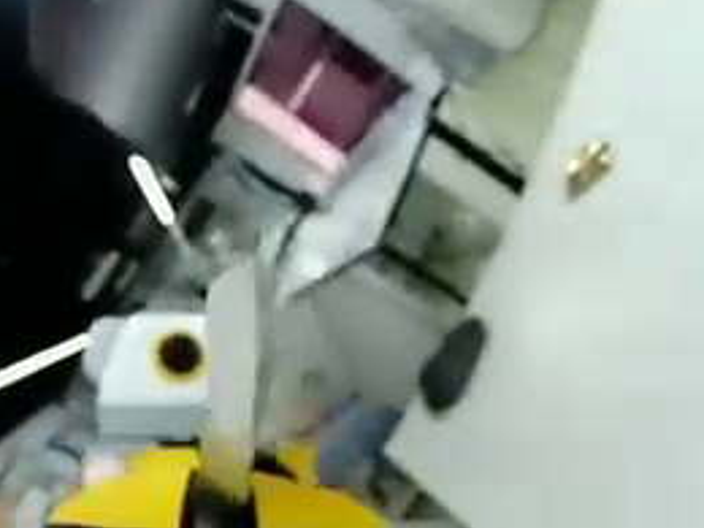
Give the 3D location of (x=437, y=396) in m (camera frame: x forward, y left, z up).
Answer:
(0.524, -0.082, -0.123)

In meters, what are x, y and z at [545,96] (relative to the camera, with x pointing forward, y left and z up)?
(2.715, -1.009, 0.809)

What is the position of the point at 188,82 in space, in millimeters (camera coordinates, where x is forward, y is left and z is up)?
(820, 244, 277)

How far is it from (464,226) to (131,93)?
1.604 m

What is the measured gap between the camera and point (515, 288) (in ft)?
1.759

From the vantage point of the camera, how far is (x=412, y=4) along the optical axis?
3.888m

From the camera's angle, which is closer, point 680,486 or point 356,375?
point 680,486

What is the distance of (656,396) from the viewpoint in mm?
296

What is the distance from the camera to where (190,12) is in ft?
2.262

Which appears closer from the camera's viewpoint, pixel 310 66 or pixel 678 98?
pixel 678 98

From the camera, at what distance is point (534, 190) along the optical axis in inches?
24.31

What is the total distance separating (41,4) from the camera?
807 mm

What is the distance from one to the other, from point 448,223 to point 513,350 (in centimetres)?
186.0

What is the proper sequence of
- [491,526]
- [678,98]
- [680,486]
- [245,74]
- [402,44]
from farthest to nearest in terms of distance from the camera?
[245,74] > [402,44] > [678,98] > [491,526] > [680,486]

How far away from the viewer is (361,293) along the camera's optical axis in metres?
1.838

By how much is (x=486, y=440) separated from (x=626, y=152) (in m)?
0.269

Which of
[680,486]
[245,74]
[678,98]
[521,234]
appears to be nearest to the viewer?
[680,486]

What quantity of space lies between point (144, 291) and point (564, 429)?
541.6 cm

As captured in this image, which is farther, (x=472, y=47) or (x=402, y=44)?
(x=472, y=47)

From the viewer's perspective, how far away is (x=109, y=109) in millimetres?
991

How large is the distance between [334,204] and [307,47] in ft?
0.850

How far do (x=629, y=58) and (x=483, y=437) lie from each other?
1.339ft

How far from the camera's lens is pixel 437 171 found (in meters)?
2.111
